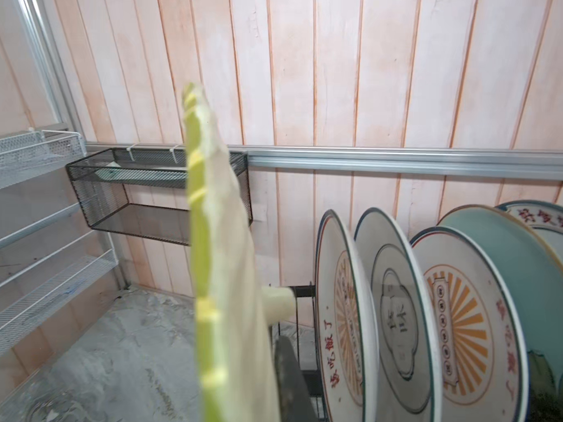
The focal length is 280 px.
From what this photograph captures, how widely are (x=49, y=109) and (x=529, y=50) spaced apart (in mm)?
861

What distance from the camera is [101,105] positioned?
59.1cm

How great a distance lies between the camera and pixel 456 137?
0.43 metres

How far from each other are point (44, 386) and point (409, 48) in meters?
0.86

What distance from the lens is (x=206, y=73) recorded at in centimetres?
50.0

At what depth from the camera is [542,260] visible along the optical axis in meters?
0.20

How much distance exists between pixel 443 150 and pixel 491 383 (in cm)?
29.0

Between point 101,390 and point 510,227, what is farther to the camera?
point 101,390

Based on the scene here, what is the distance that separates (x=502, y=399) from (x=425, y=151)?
30.1cm

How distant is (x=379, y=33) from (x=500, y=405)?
419 millimetres

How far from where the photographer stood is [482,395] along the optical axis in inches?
9.14

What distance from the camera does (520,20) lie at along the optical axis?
1.176 ft

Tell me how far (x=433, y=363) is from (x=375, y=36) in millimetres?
405

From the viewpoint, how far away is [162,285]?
2.534 ft

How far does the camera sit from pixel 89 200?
545 mm

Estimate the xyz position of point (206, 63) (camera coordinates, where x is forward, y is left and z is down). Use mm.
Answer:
(493, 142, -258)

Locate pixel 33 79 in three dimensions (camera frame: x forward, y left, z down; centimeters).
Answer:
(53.7, 52.9, -26.5)

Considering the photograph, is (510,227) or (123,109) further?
(123,109)

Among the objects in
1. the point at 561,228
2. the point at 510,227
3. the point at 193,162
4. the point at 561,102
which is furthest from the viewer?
the point at 561,102

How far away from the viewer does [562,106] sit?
382 millimetres

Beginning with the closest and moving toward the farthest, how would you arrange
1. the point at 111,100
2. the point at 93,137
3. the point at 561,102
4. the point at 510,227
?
the point at 510,227 → the point at 561,102 → the point at 111,100 → the point at 93,137

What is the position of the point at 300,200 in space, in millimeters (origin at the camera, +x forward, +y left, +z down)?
(550, -34, -21)

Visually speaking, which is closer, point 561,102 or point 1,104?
point 561,102
